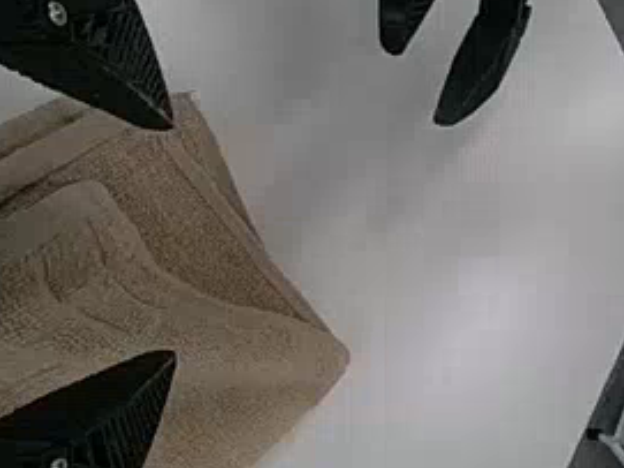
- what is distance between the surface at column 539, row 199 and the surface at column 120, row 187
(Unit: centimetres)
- 36.5 centimetres.
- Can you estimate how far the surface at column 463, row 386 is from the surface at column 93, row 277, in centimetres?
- 28.0 centimetres.
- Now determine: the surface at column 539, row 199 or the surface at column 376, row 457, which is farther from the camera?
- The surface at column 539, row 199.
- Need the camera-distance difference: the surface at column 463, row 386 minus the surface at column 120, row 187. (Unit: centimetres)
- 12.1 centimetres.
